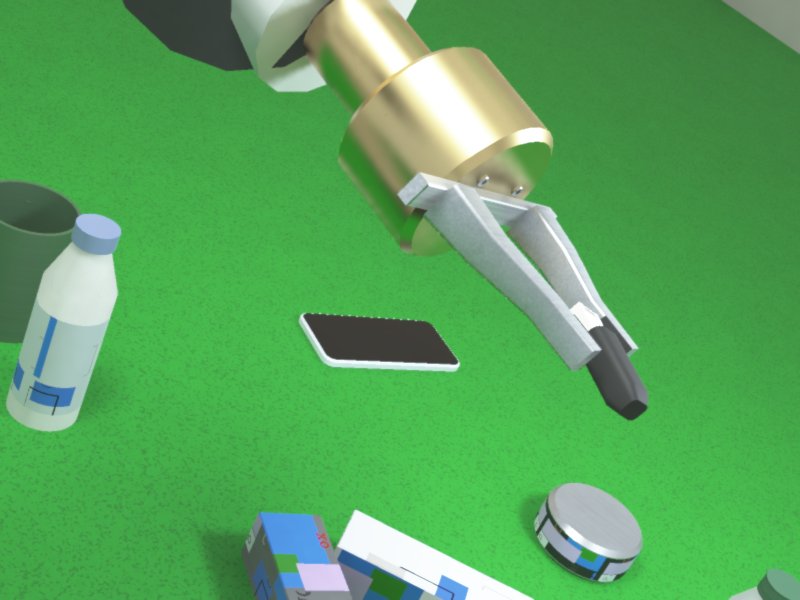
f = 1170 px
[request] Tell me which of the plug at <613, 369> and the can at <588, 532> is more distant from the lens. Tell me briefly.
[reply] It's the can.
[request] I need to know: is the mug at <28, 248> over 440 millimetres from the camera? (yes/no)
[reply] yes
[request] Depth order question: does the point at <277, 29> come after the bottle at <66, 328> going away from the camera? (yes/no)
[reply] no
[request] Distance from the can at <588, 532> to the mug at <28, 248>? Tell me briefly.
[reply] About 480 millimetres, straight-line.
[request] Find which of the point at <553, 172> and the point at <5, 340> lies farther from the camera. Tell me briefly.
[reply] The point at <553, 172> is deeper.
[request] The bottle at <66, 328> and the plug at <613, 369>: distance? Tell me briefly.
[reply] Close to 478 millimetres.
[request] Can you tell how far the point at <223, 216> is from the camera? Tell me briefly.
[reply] 1198 millimetres from the camera.
